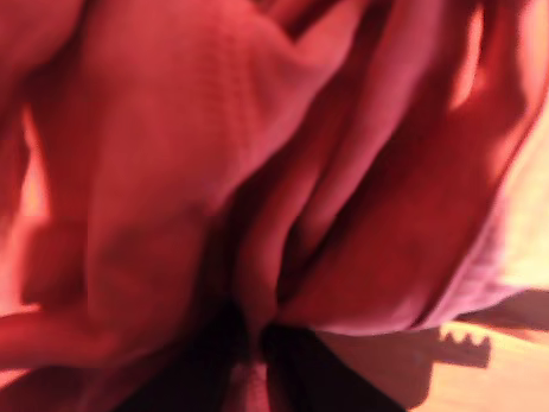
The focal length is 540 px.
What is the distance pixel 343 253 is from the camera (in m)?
0.116

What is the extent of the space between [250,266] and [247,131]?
0.029 m

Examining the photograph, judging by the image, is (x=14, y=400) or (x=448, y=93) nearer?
(x=448, y=93)

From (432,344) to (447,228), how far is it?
37 mm

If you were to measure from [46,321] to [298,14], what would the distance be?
0.087 metres

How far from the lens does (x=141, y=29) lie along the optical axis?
0.103 meters

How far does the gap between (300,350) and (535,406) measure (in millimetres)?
73

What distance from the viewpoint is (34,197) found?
120mm

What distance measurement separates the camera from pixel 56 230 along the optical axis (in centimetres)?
12.0

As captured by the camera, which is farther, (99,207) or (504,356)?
(504,356)

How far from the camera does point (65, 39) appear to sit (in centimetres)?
10.8

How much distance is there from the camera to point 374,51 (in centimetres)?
10.8

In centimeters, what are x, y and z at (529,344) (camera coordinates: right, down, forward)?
(6.0, 3.3, 13.2)

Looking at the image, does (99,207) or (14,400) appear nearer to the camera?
(99,207)

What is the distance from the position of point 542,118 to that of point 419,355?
6.4 centimetres

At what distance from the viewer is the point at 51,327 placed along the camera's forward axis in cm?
12.1

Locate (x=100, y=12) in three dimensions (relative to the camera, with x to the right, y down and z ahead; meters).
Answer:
(-0.035, -0.038, 0.105)

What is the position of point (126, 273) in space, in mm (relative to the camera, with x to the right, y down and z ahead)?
(-31, 14, 112)

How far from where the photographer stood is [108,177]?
0.355ft

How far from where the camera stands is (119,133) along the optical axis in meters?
0.107
